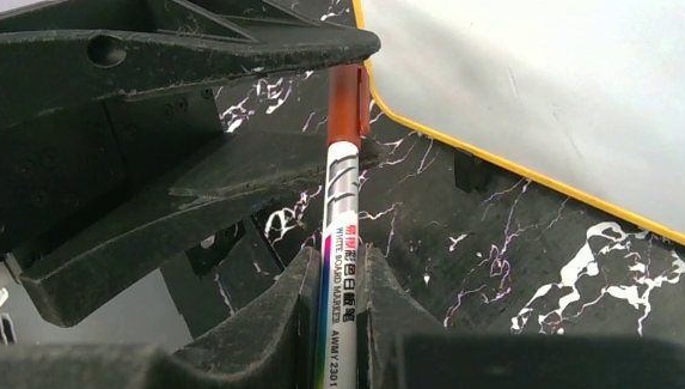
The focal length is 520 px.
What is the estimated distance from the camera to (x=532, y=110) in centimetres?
28.4

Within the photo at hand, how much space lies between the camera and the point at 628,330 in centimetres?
29.1

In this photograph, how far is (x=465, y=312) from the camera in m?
0.350

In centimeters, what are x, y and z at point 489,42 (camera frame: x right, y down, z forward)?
(8.0, -8.2, 27.8)

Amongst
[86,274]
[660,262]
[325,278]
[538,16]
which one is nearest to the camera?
[325,278]

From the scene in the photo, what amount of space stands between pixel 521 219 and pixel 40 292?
0.281 metres

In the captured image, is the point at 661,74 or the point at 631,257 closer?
the point at 661,74

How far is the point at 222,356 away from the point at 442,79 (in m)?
0.278

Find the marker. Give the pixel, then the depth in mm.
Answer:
[338, 263], 138 mm

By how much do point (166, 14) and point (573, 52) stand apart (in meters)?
0.183

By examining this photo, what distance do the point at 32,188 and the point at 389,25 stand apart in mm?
234

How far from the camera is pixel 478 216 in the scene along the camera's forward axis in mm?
360

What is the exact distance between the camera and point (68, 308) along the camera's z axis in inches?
6.32

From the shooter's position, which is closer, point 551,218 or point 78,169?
point 78,169

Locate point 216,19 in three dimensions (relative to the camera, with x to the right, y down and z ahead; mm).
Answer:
(-40, -56, 167)

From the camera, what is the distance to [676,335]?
27.7 cm

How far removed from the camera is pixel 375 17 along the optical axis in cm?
33.2

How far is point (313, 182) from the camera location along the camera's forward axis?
0.180 meters
